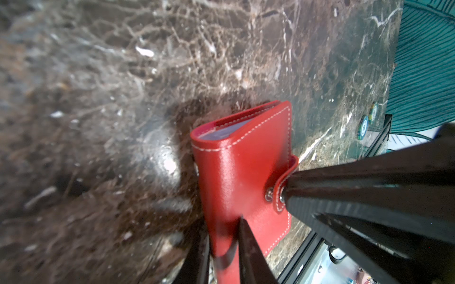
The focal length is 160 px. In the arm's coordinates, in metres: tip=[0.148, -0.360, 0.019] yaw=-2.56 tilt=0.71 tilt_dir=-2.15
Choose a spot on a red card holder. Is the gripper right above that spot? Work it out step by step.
Red card holder: pixel (245, 160)
Spot straight below the gripper: (221, 229)
Offset right in the image: about 0.005 m
Offset up in the image: about 0.042 m
Image right, in the arm's axes = (cos(yaw), sin(yaw)) = (cos(-2.56), sin(-2.56)) = (-0.836, -0.549)
Image up, in the arm's axes = (-sin(yaw), cos(yaw)) = (0.549, -0.836)
Move = offset right * image right + offset up * image up = 0.005 * (-0.836, -0.549) + 0.042 * (0.549, -0.836) = (0.019, -0.038) m
New position = tip + move = (0.148, -0.360) + (0.019, -0.038) = (0.167, -0.398) m
Distance to move = sqrt(0.019^2 + (-0.038)^2) = 0.042 m
Lined up (within 0.02 m)? 0.042 >= 0.02, so no
